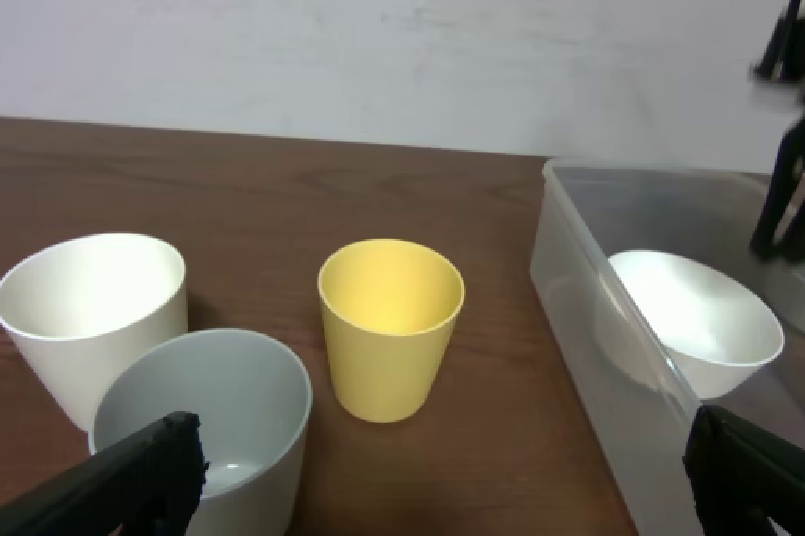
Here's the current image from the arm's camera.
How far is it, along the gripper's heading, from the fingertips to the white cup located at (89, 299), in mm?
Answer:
157 mm.
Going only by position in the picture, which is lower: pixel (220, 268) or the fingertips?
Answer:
The fingertips.
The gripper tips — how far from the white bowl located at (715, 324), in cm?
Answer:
33.5 cm.
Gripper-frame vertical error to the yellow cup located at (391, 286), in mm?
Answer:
77 mm down.
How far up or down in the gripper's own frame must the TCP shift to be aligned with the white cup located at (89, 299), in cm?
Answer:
6.5 cm down.
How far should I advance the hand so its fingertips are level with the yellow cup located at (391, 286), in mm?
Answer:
192 mm.
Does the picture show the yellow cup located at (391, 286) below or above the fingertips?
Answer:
Above.
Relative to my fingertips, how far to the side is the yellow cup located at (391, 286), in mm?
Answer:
26 mm left.
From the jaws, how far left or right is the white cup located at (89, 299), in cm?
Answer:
18.2 cm left.
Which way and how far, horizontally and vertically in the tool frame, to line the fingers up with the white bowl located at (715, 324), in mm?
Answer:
201 mm right / 131 mm down.
